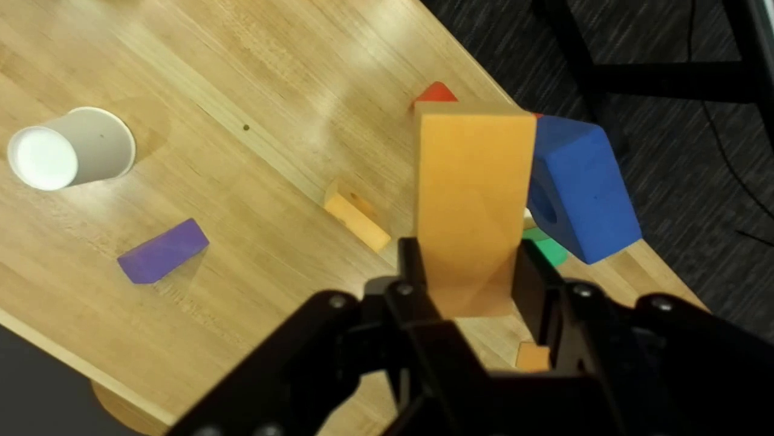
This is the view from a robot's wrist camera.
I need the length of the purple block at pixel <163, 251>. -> 0.097 m
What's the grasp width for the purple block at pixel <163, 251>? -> 0.042 m
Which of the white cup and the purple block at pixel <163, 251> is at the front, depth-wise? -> The white cup
